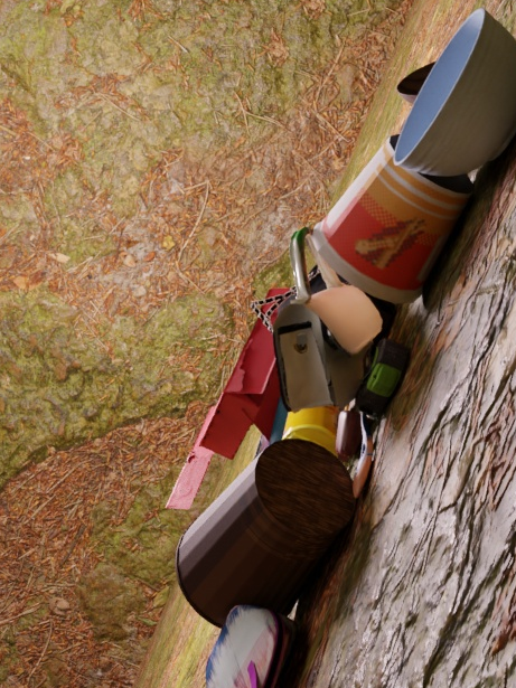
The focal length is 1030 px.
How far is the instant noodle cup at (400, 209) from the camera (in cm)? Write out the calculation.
Opposite edges: (396, 136), (322, 279)
True span across the line of sight ≈ 15.6 cm
Apparent span = √((396 - 322)² + (279 - 136)²) = 161 px
Depth = focal length · true span / apparent span = 1030 · 15.6 / 161 = 99.8 cm
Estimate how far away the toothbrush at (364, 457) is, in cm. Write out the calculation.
Opposite edges: (368, 416), (357, 499)
True span across the line of sight ≈ 7.7 cm
Apparent span = √((368 - 357)² + (499 - 416)²) = 84 px
Depth = focal length · true span / apparent span = 1030 · 7.7 / 84 = 94.4 cm
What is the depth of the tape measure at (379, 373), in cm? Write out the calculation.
Opposite edges: (397, 342), (368, 415)
True span across the line of sight ≈ 7.4 cm
Apparent span = √((397 - 368)² + (415 - 342)²) = 79 px
Depth = focal length · true span / apparent span = 1030 · 7.4 / 79 = 96.5 cm
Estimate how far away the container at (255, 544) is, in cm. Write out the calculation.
Opposite edges: (333, 452), (198, 613)
True span across the line of sight ≈ 19.8 cm
Apparent span = √((333 - 198)² + (613 - 452)²) = 210 px
Depth = focal length · true span / apparent span = 1030 · 19.8 / 210 = 97.1 cm
